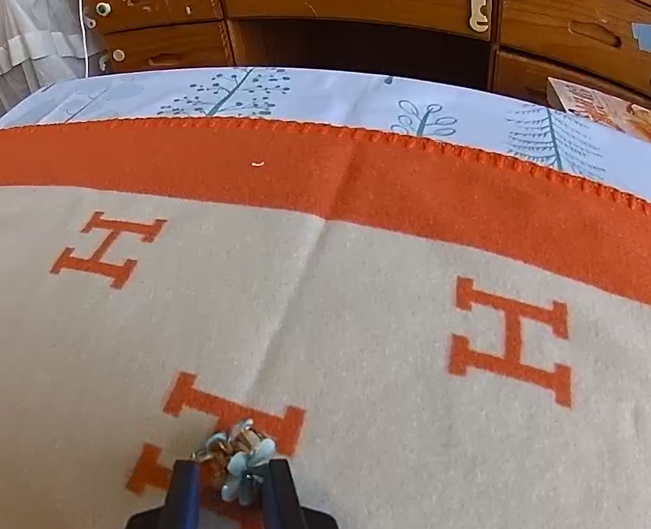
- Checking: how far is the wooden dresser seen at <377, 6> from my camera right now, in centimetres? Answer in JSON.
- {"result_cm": 71.0}
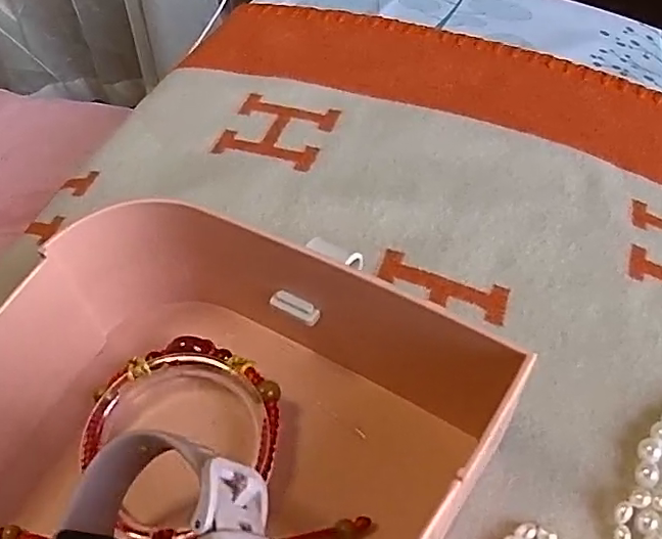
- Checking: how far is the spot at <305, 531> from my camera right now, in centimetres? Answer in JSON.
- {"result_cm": 15.6}
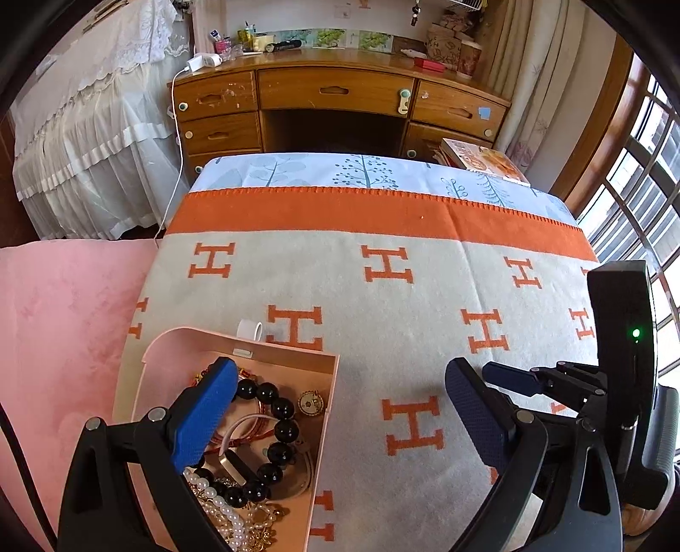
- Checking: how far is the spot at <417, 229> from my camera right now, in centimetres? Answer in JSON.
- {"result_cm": 27.5}
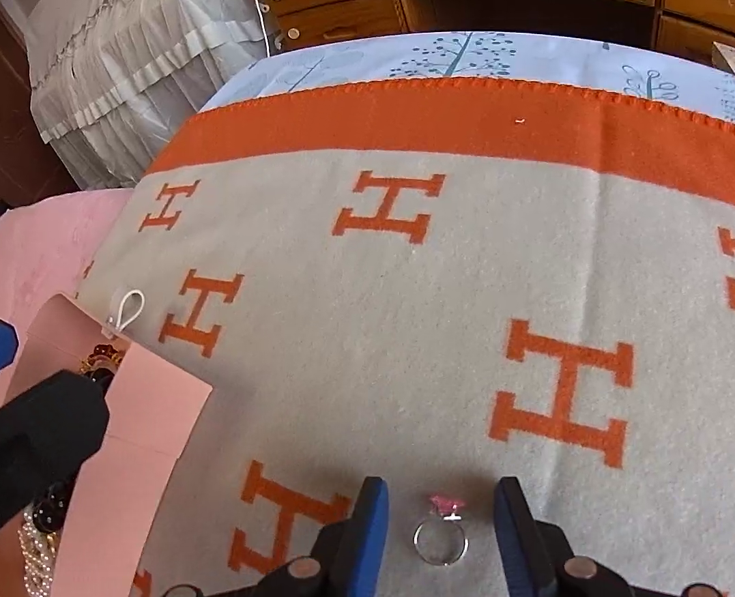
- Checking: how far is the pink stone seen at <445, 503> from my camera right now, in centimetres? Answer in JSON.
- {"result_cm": 11.4}
